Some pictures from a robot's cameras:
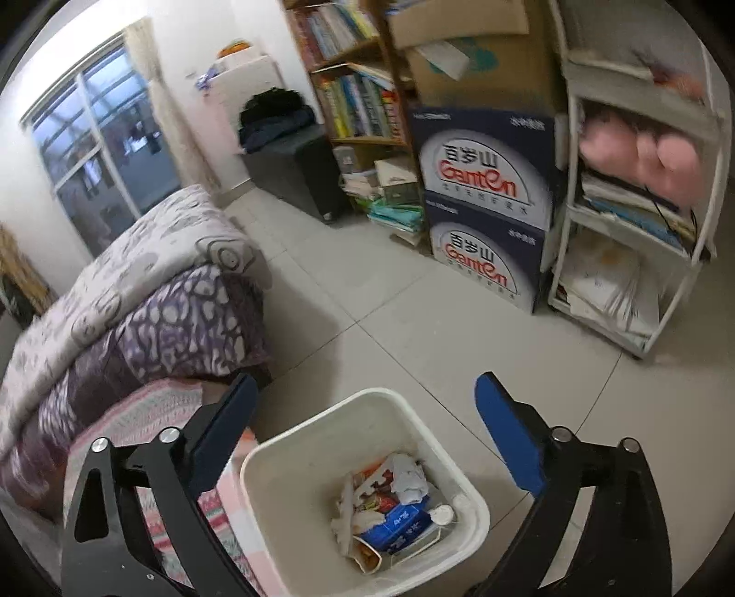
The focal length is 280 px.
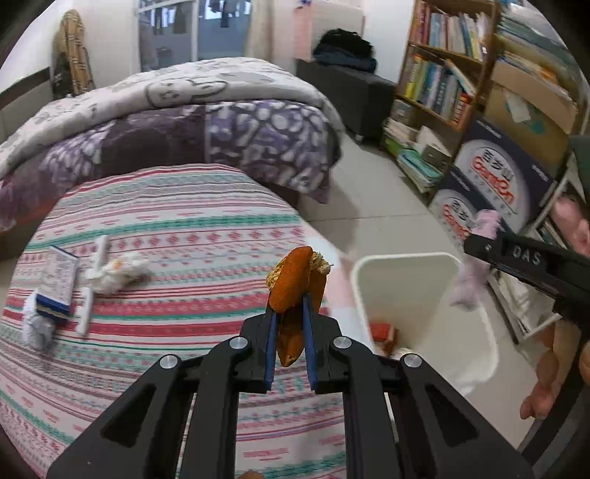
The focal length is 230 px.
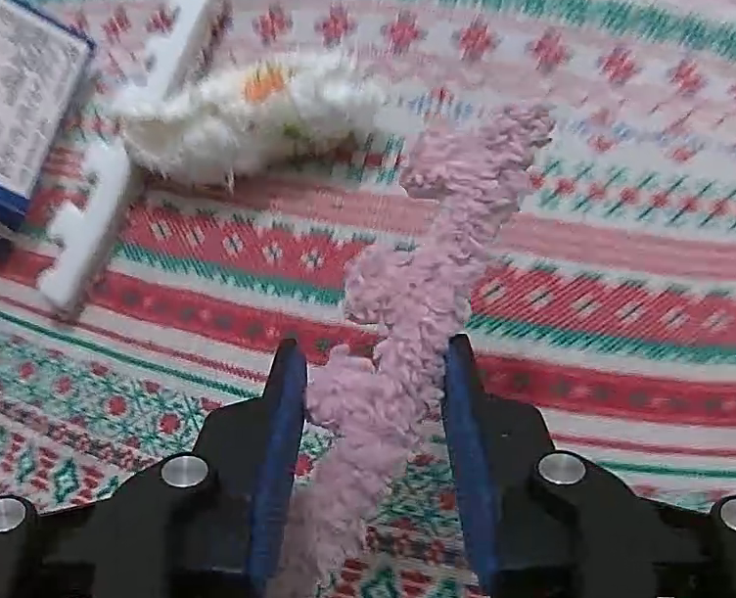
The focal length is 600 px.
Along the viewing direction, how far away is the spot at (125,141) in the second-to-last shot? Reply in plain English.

From the lens, the spot at (125,141) in the second-to-last shot is about 14.2 inches away.

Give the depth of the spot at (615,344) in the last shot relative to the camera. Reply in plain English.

In camera coordinates, the spot at (615,344) in the last shot has a depth of 6.8 inches.

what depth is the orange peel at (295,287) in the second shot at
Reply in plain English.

The estimated depth of the orange peel at (295,287) in the second shot from the camera is 4.0 inches.

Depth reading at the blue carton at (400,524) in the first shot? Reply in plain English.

Seen from the camera, the blue carton at (400,524) in the first shot lies at a depth of 13.9 inches.

